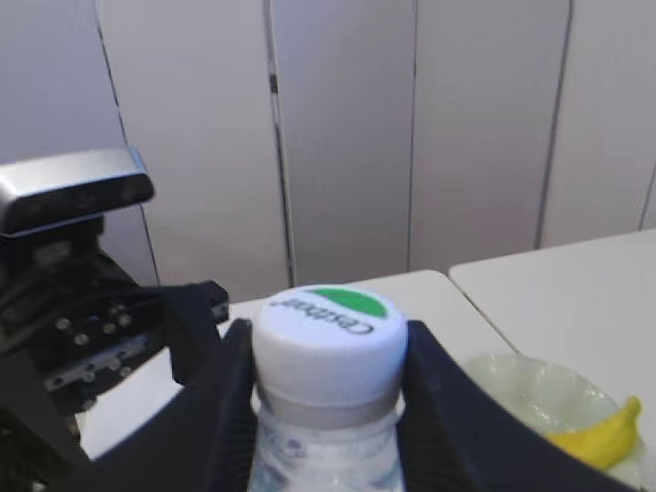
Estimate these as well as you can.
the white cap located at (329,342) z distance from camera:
0.096 metres.
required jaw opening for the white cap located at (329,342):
0.029 metres.
